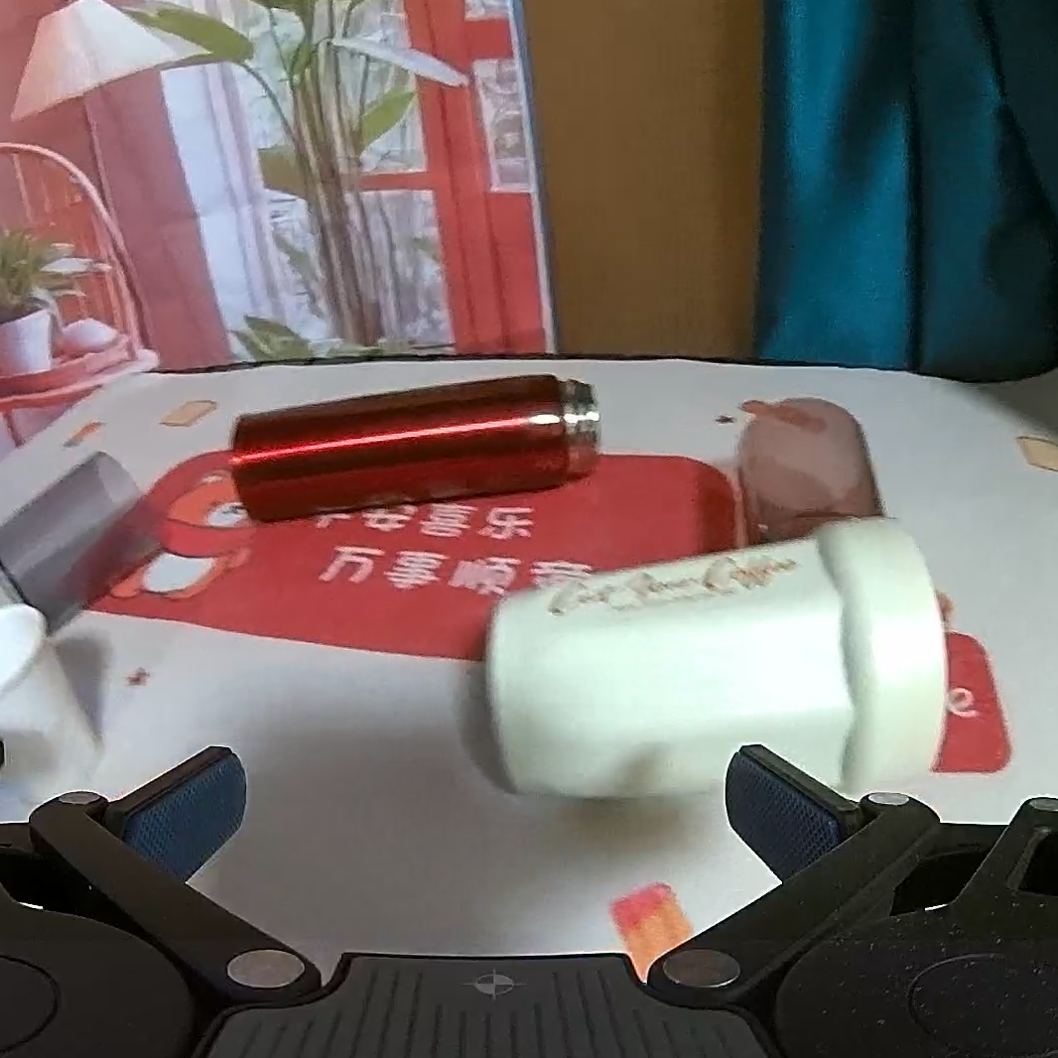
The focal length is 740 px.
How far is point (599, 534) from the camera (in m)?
0.375
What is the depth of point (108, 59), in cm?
60.6
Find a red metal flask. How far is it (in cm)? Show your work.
Position in the image: (511, 432)
Edge pixels: (231, 468), (598, 424)
Size in the image = √((598 - 231)² + (468 - 424)²) = 370 px
Actual size ≈ 20.0 cm
Distance = focal length × actual size / size in the image = 740 × 20.0 / 370 = 40.0 cm
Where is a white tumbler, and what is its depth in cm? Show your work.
Position in the image: (627, 683)
Edge pixels: (712, 556), (717, 785)
Size in the image = √((717 - 712)² + (785 - 556)²) = 229 px
Actual size ≈ 7.0 cm
Distance = focal length × actual size / size in the image = 740 × 7.0 / 229 = 22.6 cm
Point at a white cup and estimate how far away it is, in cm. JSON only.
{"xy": [26, 688], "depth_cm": 24.2}
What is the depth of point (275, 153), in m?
0.687
